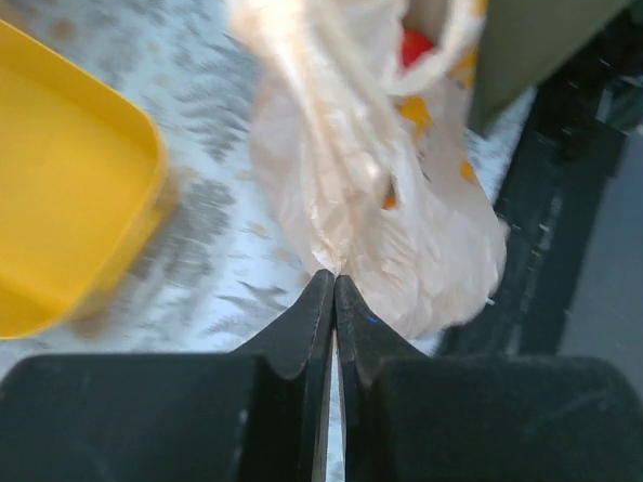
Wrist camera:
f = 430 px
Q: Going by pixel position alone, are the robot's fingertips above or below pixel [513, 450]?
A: above
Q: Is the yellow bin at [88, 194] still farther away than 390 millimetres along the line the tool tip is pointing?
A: no
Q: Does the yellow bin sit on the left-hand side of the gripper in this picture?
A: yes
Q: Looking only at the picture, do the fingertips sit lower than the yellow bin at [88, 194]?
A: yes
